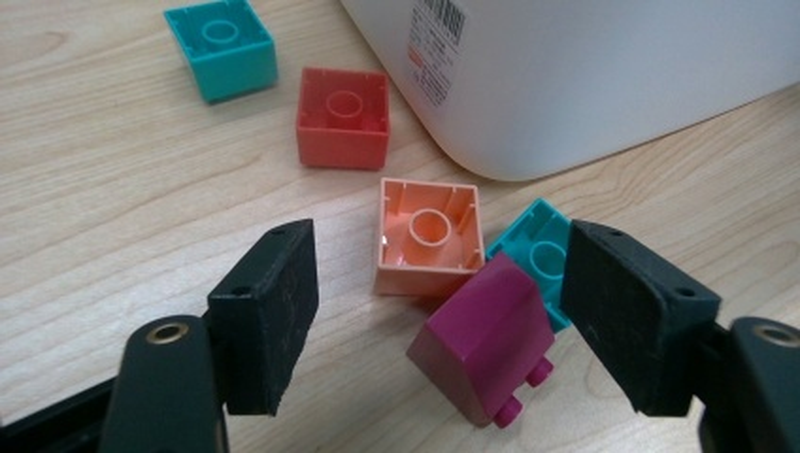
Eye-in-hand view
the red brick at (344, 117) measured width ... 3.1 cm
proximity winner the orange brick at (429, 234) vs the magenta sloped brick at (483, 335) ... the magenta sloped brick
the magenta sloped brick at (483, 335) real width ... 3.9 cm
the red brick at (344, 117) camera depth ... 14.4 cm
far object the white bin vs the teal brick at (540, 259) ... the teal brick
